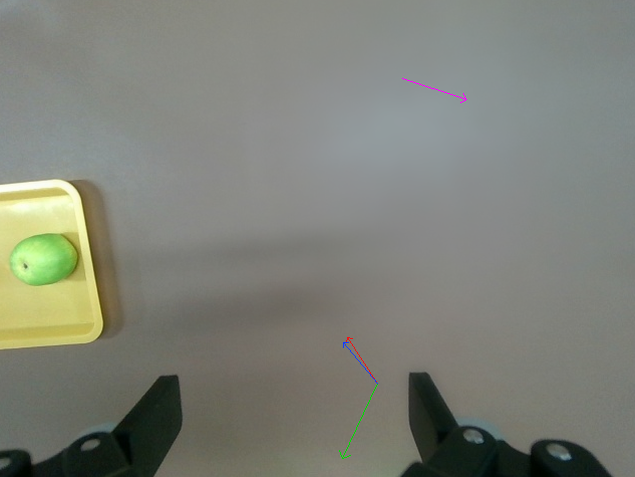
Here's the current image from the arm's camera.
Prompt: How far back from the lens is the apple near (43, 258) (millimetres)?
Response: 567 millimeters.

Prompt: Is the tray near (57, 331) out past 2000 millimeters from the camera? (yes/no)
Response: No.

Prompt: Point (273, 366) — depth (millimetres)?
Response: 637 millimeters.

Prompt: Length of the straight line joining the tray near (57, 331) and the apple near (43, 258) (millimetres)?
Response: 152 millimeters.

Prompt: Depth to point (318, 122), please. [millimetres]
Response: 572 millimeters.

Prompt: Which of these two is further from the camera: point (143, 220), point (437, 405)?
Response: Point (143, 220).

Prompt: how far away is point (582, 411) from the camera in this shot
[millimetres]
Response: 610 millimeters.

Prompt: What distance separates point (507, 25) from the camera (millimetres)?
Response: 532 millimeters.

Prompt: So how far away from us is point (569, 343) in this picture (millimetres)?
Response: 595 millimeters.

